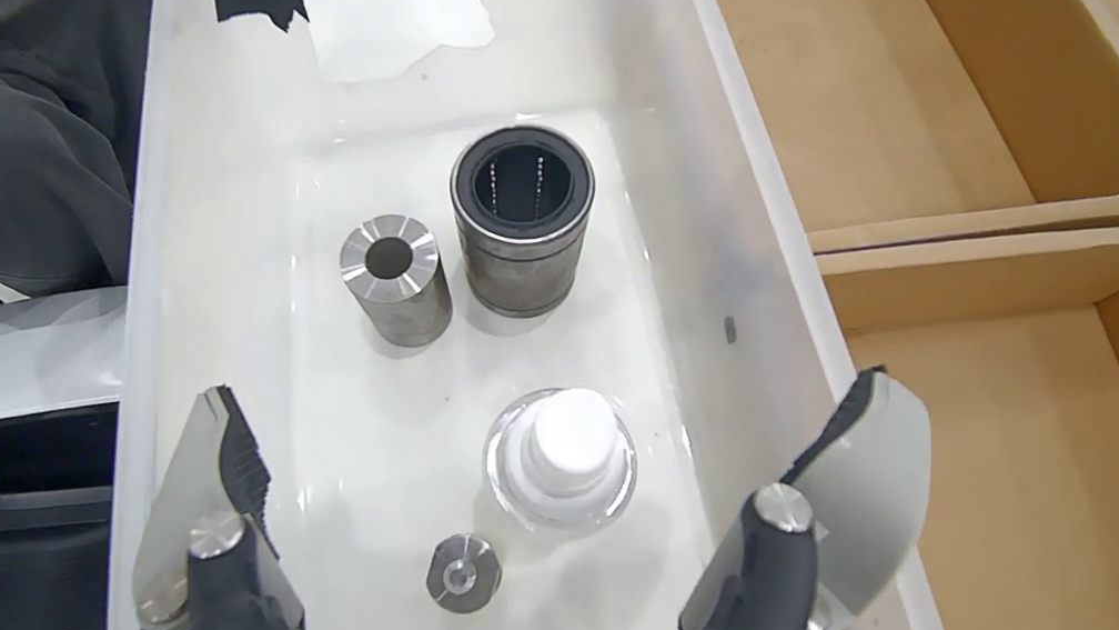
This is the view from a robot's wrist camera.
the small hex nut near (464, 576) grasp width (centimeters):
2
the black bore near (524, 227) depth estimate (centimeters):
19
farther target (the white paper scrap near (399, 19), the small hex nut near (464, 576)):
white paper scrap
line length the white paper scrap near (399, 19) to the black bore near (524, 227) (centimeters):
12
